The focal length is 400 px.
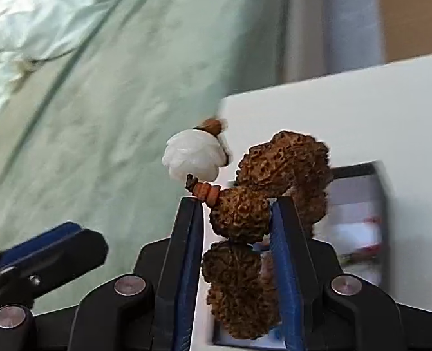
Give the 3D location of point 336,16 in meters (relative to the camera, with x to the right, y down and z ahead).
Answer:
(0.328, -0.424, 0.979)

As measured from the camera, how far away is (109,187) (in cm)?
44.1

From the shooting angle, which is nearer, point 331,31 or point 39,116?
point 39,116

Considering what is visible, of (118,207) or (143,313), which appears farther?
(118,207)

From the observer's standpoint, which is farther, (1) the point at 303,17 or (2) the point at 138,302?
(1) the point at 303,17

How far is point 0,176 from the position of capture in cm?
60.8

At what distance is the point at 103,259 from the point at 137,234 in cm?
21.3

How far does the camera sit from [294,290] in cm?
8.5

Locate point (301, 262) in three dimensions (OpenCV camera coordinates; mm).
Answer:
(20, 21, 93)

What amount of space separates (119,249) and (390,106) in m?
0.286

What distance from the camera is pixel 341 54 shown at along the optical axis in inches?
35.92

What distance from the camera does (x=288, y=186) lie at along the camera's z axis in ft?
0.450

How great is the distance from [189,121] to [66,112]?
261 mm

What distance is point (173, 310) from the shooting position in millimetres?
77

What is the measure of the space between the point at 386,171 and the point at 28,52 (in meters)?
0.742

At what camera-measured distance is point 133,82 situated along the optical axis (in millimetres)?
518

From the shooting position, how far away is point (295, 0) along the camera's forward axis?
686 millimetres
